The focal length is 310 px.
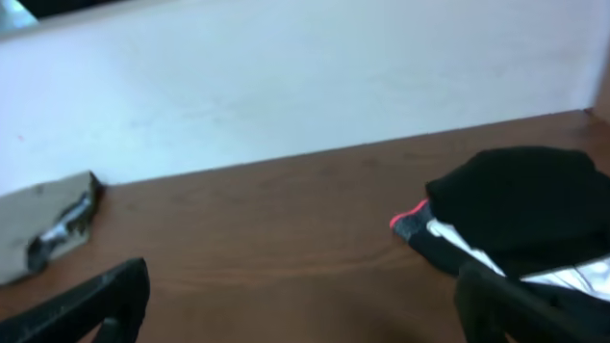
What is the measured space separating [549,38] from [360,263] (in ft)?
1.82

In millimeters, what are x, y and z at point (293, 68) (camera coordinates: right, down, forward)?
(-22, -203, 618)

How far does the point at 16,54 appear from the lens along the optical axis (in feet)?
2.02

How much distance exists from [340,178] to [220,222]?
0.24m

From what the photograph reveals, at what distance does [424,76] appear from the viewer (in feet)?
2.04

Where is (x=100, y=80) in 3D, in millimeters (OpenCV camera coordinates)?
(-425, -189, 639)

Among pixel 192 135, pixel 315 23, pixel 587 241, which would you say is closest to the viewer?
pixel 587 241

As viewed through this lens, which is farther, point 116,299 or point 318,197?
point 318,197

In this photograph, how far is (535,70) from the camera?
612mm

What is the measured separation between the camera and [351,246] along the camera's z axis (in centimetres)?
46.7

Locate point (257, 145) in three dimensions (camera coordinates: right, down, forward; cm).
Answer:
(-10.8, -5.8, 71.0)

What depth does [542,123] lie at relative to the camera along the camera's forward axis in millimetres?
636

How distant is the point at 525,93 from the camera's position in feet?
2.09

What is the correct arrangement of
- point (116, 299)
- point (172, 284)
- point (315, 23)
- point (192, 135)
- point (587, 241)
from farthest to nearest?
point (192, 135), point (315, 23), point (172, 284), point (587, 241), point (116, 299)

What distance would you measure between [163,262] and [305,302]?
10.23 inches

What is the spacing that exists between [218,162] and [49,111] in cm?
38.2

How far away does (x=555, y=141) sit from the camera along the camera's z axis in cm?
58.2

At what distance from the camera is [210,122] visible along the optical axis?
0.68m

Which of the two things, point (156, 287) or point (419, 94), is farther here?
point (419, 94)

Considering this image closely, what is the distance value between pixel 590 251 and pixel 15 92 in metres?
1.00

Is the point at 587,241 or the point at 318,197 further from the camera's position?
the point at 318,197

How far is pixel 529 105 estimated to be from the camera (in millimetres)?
648

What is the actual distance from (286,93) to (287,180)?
0.18 m
